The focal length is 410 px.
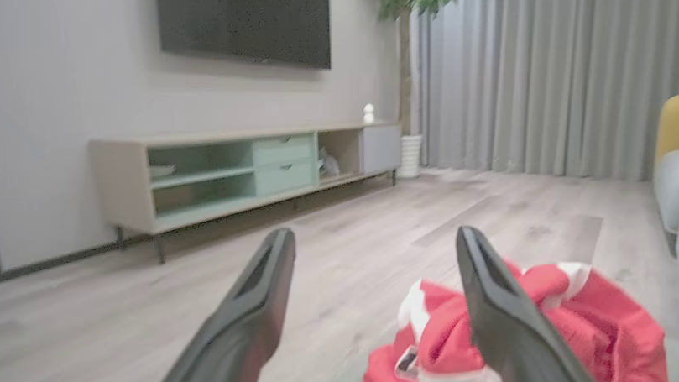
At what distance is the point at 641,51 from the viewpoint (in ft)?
9.631

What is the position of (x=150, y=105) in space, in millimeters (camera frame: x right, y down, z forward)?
(-881, -401, 2005)

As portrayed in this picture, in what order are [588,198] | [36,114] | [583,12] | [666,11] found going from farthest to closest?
[583,12]
[666,11]
[588,198]
[36,114]

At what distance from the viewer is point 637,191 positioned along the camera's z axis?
266.5 centimetres

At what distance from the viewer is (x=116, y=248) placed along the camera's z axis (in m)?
1.946

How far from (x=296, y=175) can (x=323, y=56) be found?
93.6 centimetres

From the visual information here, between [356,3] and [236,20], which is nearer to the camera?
[236,20]

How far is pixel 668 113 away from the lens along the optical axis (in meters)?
2.321

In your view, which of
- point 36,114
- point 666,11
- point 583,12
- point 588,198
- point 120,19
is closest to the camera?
point 36,114

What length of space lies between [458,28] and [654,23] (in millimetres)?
1542

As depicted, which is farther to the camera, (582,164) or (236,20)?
(582,164)

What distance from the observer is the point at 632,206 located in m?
2.273

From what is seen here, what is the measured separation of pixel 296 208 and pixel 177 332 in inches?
55.95

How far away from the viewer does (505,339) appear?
0.233 ft

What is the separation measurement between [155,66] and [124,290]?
107.5cm

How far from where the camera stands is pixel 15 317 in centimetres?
132.7

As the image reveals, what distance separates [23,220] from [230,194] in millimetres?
851

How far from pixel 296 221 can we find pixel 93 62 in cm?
117.7

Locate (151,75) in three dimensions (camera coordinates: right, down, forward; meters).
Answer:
(-0.874, -0.536, 1.999)

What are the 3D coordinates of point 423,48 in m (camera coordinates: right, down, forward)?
(0.816, -1.380, 3.965)

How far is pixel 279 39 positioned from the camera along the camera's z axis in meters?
2.455

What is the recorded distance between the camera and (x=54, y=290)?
1525mm

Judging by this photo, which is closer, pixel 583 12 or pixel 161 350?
pixel 161 350
